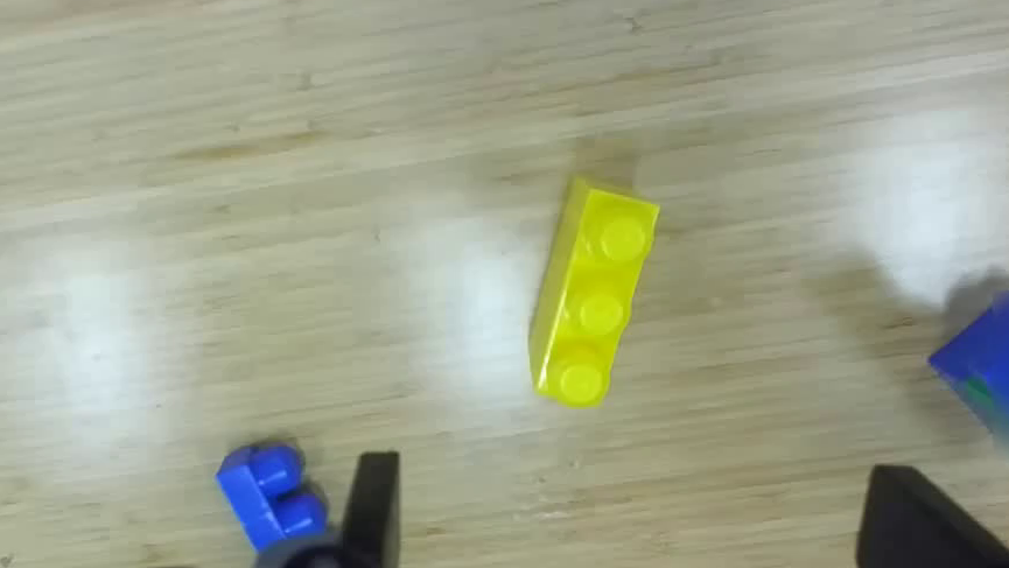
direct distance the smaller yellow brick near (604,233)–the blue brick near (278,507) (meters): 0.242
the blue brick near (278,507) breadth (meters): 0.041
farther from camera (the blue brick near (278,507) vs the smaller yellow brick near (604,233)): blue brick
